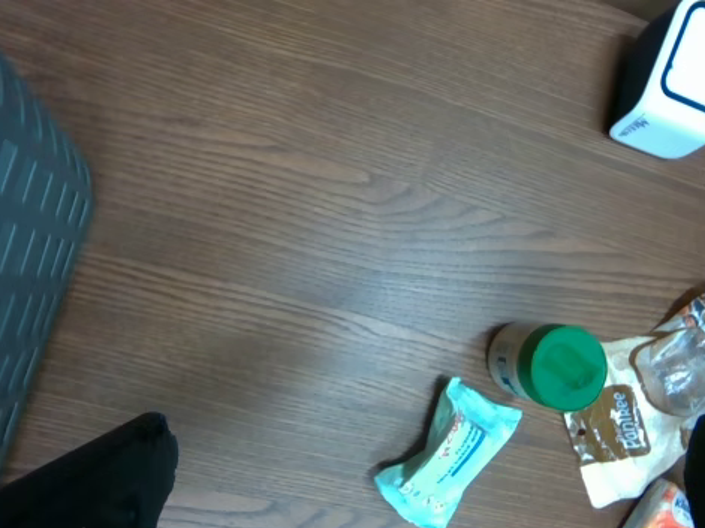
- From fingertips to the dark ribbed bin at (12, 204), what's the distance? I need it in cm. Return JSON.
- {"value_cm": 26.9}
